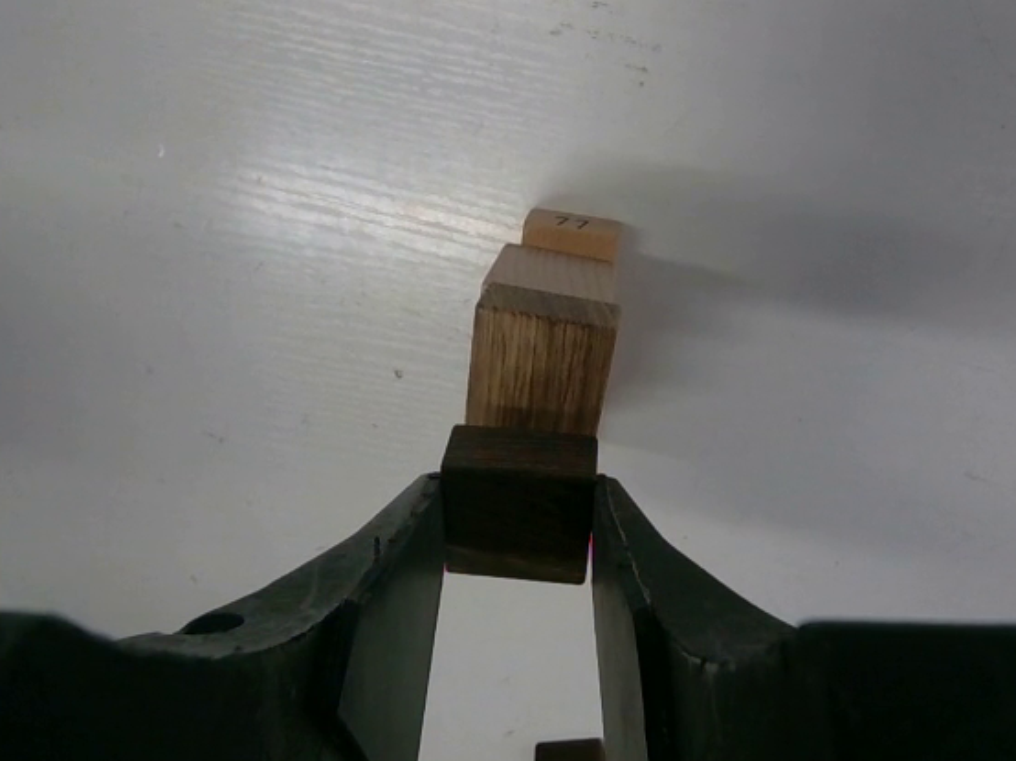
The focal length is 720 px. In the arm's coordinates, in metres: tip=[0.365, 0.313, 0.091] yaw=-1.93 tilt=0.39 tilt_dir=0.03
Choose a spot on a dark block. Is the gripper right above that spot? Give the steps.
Dark block: at (516, 485)
Going straight down, the gripper lands at: (519, 492)
Offset right in the image ~ 0.001 m
Offset up in the image ~ 0.008 m
Image right, in the arm's axes = (cos(yaw), sin(yaw)) = (cos(-1.93), sin(-1.93)) = (-0.352, -0.936)
Image up, in the arm's axes = (-sin(yaw), cos(yaw)) = (0.936, -0.352)
Move = offset right * image right + offset up * image up = 0.001 * (-0.352, -0.936) + 0.008 * (0.936, -0.352) = (0.007, -0.004) m
Goal = tip + move = (0.365, 0.313) + (0.007, -0.004) = (0.372, 0.309) m
Distance to move = sqrt(0.007**2 + (-0.004)**2) = 0.008 m
Lined up (within 0.02 m)? 0.008 < 0.02, so yes
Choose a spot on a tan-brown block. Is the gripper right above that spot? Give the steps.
Tan-brown block: at (556, 231)
Going straight down, the gripper lands at: (519, 492)
Offset right in the image ~ -0.001 m
Offset up in the image ~ 0.038 m
Image right, in the arm's axes = (cos(yaw), sin(yaw)) = (cos(-1.93), sin(-1.93)) = (-0.352, -0.936)
Image up, in the arm's axes = (-sin(yaw), cos(yaw)) = (0.936, -0.352)
Move = offset right * image right + offset up * image up = -0.001 * (-0.352, -0.936) + 0.038 * (0.936, -0.352) = (0.036, -0.012) m
Goal = tip + move = (0.365, 0.313) + (0.036, -0.012) = (0.401, 0.301) m
Distance to move = sqrt(0.036**2 + (-0.012)**2) = 0.038 m
Lined up (within 0.02 m)? 0.038 >= 0.02, so no
